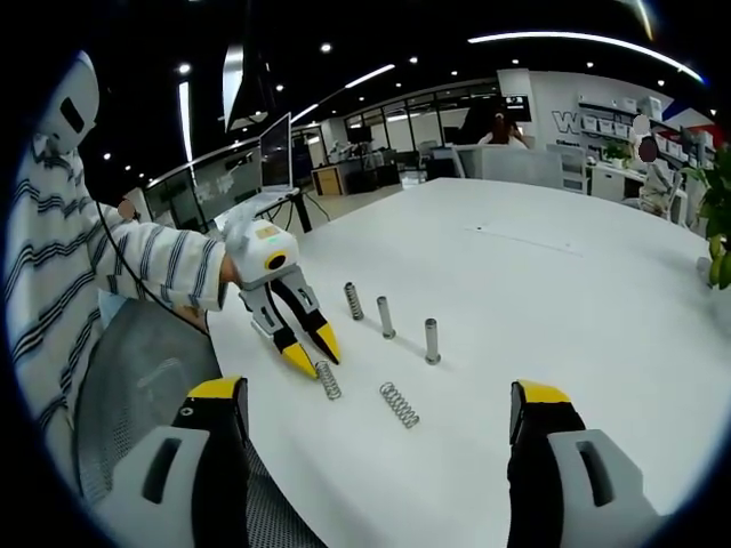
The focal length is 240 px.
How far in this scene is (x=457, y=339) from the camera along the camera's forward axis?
10.83 inches

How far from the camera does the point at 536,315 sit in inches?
10.64

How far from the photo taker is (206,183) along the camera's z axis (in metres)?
4.467

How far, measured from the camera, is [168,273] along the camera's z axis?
24.1cm

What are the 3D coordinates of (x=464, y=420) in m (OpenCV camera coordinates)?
(0.083, 0.131, 0.186)

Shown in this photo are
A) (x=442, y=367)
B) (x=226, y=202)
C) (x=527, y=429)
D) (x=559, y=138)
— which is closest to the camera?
(x=527, y=429)

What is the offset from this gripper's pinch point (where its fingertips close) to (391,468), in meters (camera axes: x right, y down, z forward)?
(0.010, 0.101, 0.036)

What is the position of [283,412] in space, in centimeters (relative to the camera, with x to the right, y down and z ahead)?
(-10.2, 14.9, 22.8)

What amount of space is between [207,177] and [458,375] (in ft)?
21.150

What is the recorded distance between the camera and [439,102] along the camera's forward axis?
4.510 metres

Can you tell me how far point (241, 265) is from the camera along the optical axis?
9.24 inches

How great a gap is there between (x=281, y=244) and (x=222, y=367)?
0.229 m

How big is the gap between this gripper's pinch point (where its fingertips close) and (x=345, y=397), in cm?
13.4

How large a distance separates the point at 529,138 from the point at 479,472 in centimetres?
584.1

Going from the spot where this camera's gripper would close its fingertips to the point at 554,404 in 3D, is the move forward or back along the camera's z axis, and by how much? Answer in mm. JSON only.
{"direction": "back", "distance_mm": 59}

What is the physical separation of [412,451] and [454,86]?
6.376 meters

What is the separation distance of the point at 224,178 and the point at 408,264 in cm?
612.8

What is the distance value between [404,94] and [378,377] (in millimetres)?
6386

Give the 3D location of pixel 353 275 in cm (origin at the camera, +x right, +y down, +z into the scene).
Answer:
(-4.1, -0.7, 46.0)

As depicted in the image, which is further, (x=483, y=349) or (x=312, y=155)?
(x=312, y=155)

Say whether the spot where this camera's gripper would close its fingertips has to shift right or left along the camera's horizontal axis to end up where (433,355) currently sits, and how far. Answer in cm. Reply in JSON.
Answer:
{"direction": "right", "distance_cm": 5.9}

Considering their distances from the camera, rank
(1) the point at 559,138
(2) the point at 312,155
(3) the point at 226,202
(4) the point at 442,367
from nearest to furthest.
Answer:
(4) the point at 442,367 → (1) the point at 559,138 → (3) the point at 226,202 → (2) the point at 312,155

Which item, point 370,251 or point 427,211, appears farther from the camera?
point 427,211

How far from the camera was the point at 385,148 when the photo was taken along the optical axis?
4989 mm

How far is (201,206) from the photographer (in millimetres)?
4502

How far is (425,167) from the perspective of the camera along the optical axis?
4.425 metres

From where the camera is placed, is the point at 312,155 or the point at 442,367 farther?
the point at 312,155
